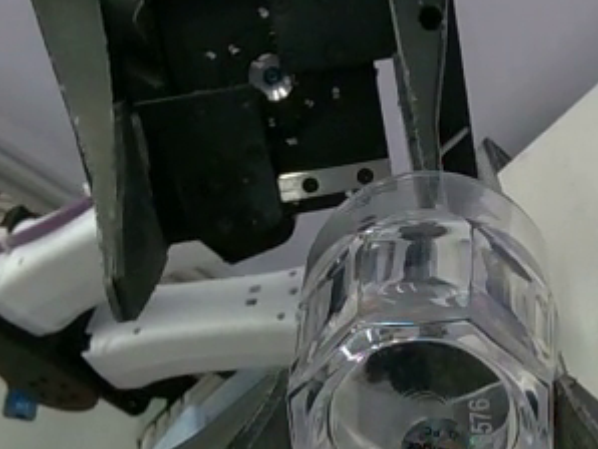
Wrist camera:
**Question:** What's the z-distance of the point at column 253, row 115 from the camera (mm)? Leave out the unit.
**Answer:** 266

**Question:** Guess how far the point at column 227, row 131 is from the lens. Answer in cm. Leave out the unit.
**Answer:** 26.7

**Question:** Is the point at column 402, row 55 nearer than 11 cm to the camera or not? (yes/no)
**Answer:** no

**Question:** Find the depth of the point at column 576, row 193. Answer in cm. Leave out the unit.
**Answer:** 61.3

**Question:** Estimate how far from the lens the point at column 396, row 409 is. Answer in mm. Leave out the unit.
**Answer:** 132

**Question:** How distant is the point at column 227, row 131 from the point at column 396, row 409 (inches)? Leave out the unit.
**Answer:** 6.1

